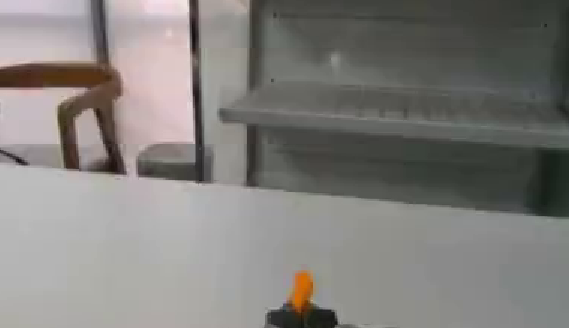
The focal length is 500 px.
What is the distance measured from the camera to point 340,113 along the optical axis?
4.213 ft

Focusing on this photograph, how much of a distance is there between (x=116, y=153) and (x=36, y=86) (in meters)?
0.450

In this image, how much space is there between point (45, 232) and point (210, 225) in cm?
15.9

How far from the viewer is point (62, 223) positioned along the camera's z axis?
498 mm

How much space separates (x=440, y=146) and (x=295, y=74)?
1.669 ft

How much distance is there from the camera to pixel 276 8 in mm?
1573

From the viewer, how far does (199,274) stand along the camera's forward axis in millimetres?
408

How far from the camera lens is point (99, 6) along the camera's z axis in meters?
1.960

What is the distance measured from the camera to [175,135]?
6.684 ft

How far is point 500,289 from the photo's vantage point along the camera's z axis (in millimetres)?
392

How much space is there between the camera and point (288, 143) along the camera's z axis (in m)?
1.667

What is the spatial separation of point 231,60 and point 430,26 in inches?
23.09

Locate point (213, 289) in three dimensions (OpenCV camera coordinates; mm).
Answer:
(-57, 100, 387)

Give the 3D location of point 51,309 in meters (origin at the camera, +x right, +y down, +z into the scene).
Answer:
(-0.173, 0.107, 0.358)

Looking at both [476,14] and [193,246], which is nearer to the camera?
[193,246]

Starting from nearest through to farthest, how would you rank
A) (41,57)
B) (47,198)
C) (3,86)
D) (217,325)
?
(217,325), (47,198), (3,86), (41,57)

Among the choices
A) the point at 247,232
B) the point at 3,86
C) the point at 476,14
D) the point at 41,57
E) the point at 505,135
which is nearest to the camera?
the point at 247,232

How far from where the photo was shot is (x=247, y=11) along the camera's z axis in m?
1.526

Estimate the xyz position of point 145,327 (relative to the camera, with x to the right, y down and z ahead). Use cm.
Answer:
(-9.7, 11.4, 33.9)

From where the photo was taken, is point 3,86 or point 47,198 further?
point 3,86

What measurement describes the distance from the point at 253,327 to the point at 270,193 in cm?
25.1

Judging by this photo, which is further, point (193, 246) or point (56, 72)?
point (56, 72)

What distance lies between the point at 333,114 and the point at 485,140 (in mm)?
371
